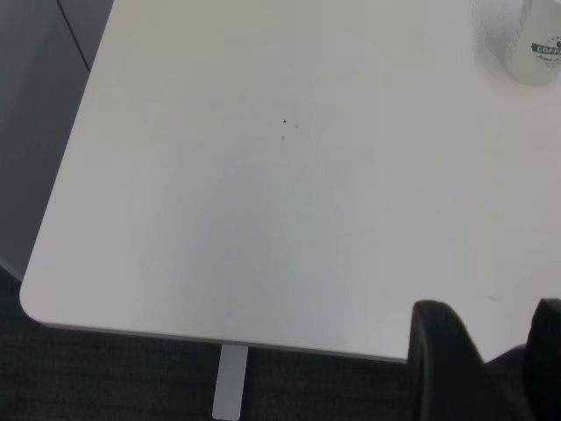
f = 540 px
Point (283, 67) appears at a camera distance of 594 millimetres.
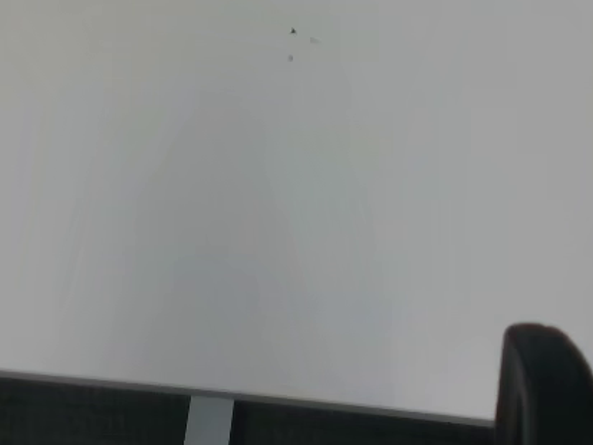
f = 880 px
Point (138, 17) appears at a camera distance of 564 millimetres.
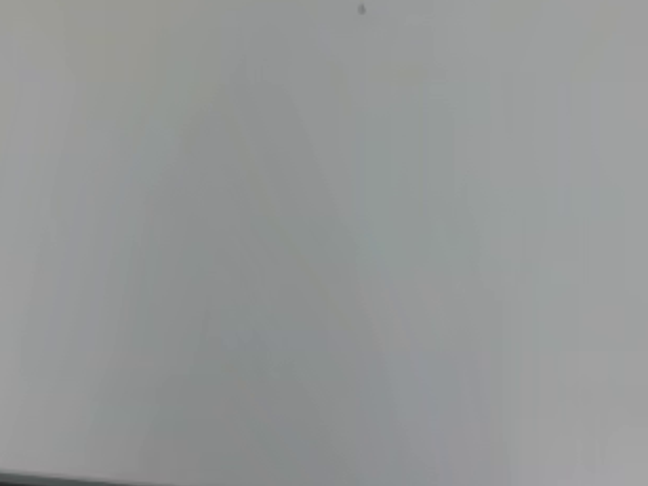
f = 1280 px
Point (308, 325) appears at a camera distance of 497 millimetres.
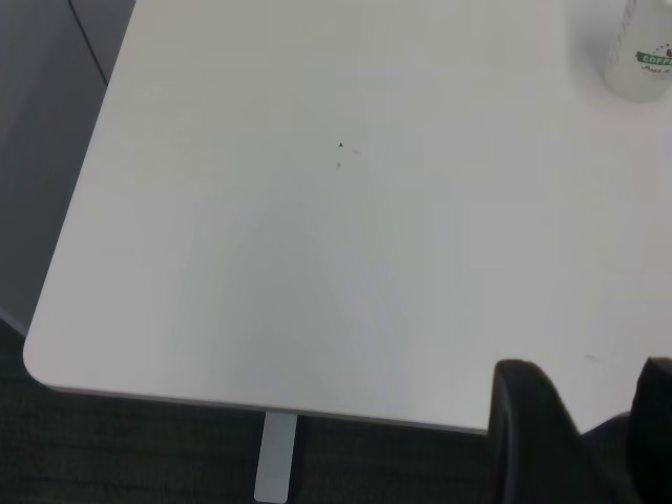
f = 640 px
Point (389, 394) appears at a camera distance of 471 millimetres.
